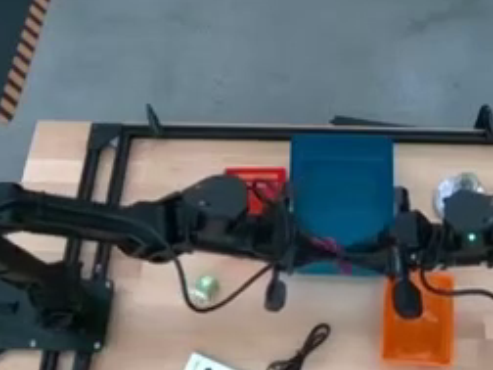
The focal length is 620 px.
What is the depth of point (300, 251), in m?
0.84
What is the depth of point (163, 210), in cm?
81.0
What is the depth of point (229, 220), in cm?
77.0
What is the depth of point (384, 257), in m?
0.87
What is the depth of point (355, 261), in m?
0.90
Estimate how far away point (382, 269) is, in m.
0.90
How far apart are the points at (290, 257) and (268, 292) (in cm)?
5.7
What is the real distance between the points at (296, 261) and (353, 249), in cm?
10.0
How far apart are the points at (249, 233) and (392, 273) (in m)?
0.20
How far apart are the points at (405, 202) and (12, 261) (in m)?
0.54
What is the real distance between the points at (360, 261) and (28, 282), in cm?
46.0
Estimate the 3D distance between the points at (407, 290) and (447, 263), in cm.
7.2
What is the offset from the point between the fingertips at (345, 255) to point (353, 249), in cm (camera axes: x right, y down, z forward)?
1.1, -0.9, -0.7
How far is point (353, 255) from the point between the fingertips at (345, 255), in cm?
1.6
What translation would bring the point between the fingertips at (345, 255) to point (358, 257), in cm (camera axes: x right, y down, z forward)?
1.9, 0.2, -1.6
